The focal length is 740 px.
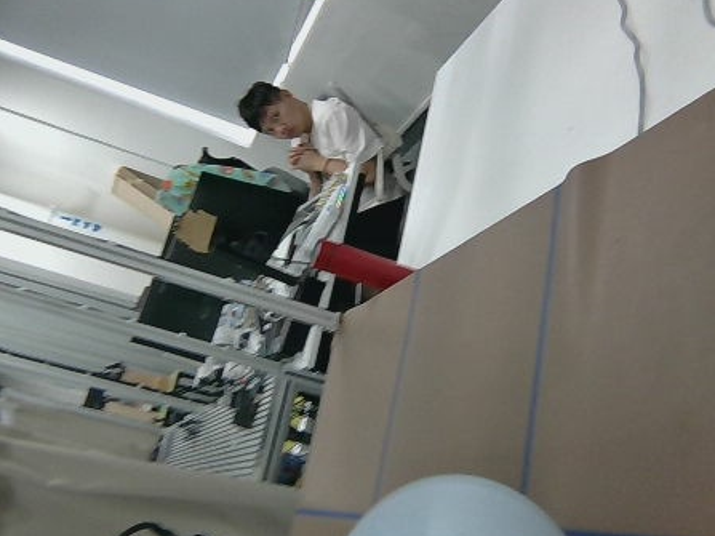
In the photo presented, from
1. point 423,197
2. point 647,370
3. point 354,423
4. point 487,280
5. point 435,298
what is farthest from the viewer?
point 423,197

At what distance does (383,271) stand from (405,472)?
1.690 ft

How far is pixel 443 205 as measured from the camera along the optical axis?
1.532m

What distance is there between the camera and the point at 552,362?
79.0 centimetres

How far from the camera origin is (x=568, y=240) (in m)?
0.831

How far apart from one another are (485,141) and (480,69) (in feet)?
0.782

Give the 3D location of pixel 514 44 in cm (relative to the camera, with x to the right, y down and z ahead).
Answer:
(31.1, -44.5, 144.5)

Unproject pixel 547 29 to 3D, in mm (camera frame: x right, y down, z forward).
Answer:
(345, -432, 1318)

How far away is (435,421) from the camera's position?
1.011 metres

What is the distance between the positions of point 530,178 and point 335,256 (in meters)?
0.439

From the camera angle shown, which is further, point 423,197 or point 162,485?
point 162,485

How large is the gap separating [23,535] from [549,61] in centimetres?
159.6

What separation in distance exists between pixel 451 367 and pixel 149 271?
0.725 metres

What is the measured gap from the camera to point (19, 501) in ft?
5.954

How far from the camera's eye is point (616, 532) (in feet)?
2.046

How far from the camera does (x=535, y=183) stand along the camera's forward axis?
1.183 m

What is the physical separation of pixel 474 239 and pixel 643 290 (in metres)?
0.416

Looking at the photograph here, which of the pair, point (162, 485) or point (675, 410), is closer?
point (675, 410)

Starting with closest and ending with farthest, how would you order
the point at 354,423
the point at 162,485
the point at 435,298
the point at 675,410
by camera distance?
the point at 675,410
the point at 435,298
the point at 354,423
the point at 162,485

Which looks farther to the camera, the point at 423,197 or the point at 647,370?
the point at 423,197

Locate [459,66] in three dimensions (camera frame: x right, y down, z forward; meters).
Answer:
(0.240, -0.473, 1.713)

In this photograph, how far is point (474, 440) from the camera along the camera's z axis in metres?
0.899

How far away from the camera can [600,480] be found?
2.174ft
